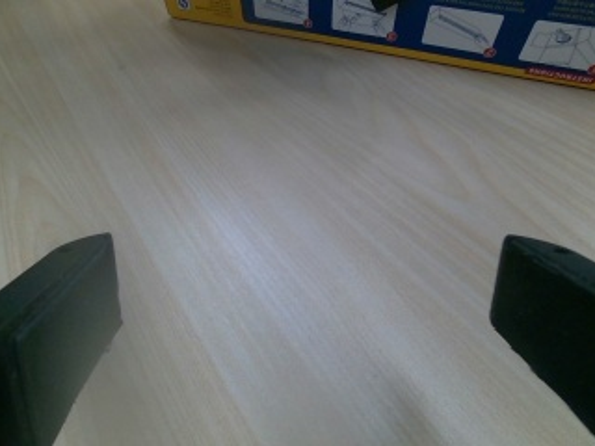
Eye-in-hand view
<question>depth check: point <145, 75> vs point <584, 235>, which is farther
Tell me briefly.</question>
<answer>Of point <145, 75> and point <584, 235>, the one farther from the camera is point <145, 75>.</answer>
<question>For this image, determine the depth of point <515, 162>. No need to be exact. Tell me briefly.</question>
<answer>Point <515, 162> appears at a camera distance of 199 millimetres.</answer>
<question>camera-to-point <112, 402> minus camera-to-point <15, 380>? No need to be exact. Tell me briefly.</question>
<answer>The distance from the camera to point <112, 402> exceeds that to point <15, 380> by 82 millimetres.</answer>
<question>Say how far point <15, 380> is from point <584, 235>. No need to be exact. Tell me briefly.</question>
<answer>As the crow flies, point <15, 380> to point <584, 235> is 200 millimetres.</answer>
